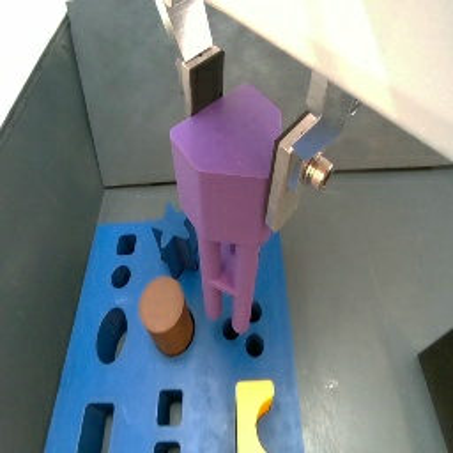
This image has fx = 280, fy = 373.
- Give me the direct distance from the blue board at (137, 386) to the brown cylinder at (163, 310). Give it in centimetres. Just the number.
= 7.1
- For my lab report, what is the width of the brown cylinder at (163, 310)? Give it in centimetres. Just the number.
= 3.6
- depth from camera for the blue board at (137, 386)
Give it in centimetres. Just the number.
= 26.6
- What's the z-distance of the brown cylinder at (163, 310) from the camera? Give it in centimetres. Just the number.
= 24.4
